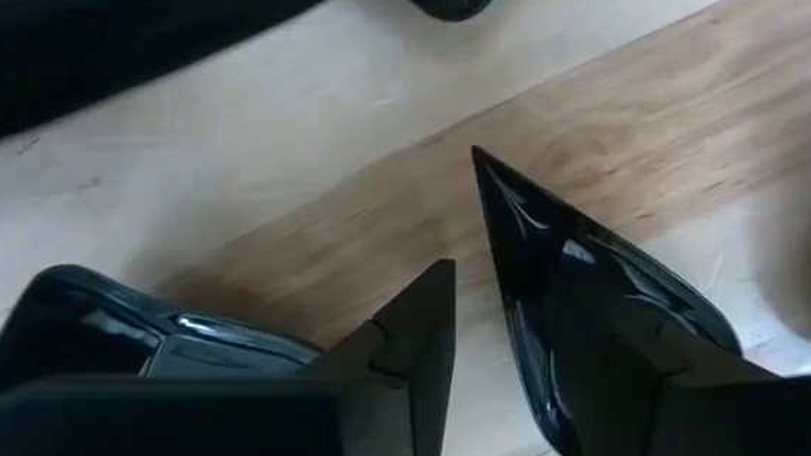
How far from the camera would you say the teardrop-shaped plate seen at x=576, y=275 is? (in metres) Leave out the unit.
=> 0.10
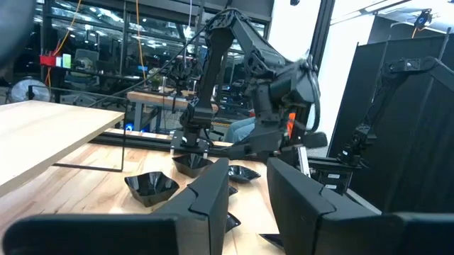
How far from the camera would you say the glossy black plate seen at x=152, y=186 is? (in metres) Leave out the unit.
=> 0.50
